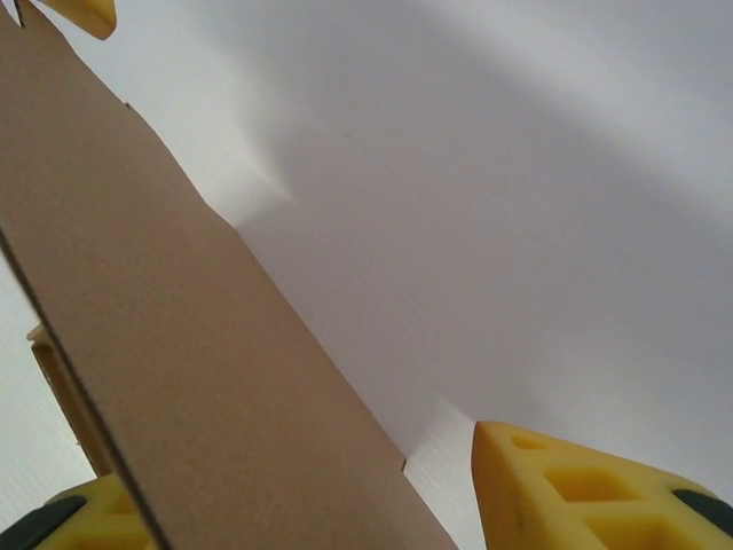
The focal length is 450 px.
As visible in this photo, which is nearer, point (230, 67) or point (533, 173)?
point (533, 173)

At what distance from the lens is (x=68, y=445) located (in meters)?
0.23

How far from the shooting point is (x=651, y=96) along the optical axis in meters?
0.22

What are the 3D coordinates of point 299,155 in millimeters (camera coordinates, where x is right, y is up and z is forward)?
(-39, 66, 249)

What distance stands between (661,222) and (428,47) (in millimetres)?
152

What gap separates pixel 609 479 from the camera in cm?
6.9

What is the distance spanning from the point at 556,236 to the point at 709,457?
11.2 cm

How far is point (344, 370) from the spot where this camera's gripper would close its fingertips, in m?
0.13

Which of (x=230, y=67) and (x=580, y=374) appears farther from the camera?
(x=230, y=67)

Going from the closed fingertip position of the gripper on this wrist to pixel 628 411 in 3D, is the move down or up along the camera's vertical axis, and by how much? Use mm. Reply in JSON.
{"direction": "down", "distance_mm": 24}

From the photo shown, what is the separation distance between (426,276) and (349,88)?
117 millimetres

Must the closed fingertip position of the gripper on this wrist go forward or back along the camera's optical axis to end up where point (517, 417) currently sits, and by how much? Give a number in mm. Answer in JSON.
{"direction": "forward", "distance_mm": 107}

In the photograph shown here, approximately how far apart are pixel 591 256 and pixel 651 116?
0.08 m

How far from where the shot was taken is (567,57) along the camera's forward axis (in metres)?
0.23

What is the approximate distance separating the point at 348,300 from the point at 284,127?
10.8cm

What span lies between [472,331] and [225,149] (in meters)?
0.17

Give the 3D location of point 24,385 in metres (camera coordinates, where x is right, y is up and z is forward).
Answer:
(-0.193, -0.062, 0.247)

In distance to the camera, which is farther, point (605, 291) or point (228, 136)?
point (228, 136)

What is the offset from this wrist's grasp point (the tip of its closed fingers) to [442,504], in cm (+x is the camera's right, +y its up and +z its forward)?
(3.2, -6.7, 10.4)

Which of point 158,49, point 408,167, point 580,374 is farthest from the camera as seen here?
point 158,49

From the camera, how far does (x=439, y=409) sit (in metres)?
0.21

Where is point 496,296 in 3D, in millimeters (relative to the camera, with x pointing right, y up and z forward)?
(61, -10, 214)

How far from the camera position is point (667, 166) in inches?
8.36

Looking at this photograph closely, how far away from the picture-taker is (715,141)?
8.31 inches

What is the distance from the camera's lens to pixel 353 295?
0.23 metres

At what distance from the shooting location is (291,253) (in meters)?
0.24

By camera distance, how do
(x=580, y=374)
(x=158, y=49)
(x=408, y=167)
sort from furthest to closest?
(x=158, y=49) → (x=408, y=167) → (x=580, y=374)
